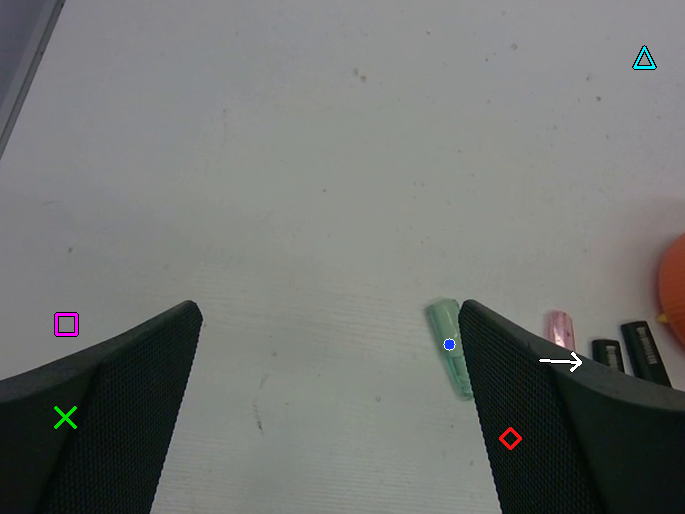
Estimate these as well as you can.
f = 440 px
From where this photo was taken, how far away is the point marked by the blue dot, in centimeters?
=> 36.3cm
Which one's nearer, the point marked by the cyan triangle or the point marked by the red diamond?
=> the point marked by the red diamond
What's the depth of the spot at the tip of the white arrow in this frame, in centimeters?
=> 9.2cm
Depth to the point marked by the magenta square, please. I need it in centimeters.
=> 34.8cm
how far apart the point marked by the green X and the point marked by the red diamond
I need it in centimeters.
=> 9.7cm
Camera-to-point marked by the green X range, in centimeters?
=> 7.9cm
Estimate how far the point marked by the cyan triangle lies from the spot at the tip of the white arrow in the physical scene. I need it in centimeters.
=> 56.0cm
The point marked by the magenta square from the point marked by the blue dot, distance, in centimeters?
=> 31.4cm
